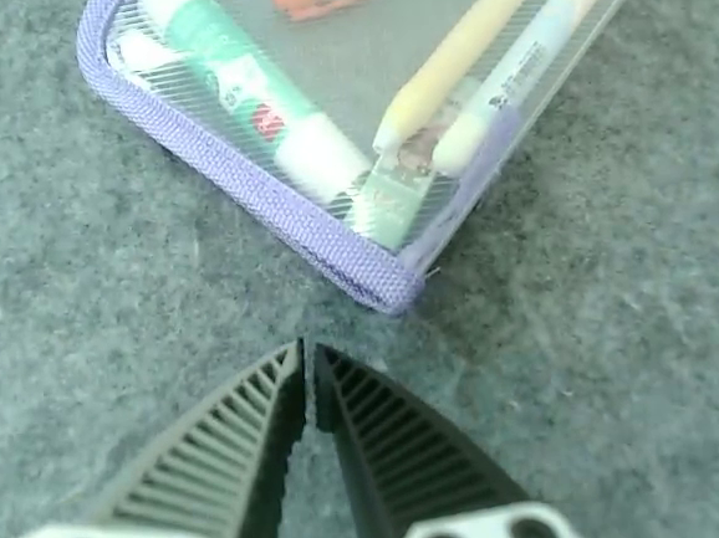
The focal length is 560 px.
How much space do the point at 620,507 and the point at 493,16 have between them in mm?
138

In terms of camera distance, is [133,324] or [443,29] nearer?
[133,324]

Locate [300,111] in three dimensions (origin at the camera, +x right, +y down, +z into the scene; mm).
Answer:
(-16, -42, 149)

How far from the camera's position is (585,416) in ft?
0.51

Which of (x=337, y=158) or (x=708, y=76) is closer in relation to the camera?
(x=337, y=158)

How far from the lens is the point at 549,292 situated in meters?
0.16

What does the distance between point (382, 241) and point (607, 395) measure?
78 mm

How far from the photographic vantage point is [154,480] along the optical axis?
8.8 centimetres

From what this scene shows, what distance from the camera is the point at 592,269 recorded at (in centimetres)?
16.7

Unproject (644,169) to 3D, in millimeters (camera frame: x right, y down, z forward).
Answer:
(90, -31, 178)

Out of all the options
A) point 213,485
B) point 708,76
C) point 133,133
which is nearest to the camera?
point 213,485

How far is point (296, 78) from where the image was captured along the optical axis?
6.91 inches

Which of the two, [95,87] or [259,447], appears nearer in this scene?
[259,447]

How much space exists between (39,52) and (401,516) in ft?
0.56

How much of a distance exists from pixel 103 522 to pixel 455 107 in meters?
0.12

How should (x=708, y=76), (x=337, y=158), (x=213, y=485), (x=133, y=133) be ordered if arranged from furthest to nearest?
(x=708, y=76), (x=133, y=133), (x=337, y=158), (x=213, y=485)

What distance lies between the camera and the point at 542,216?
17.1 centimetres

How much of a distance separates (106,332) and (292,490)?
0.07m

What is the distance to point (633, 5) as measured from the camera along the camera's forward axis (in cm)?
19.6

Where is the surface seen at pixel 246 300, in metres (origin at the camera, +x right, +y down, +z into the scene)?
(-0.031, 0.009, 0.156)

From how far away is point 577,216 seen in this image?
0.17 meters

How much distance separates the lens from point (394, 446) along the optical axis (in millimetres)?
96

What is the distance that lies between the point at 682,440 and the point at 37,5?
23.1 cm
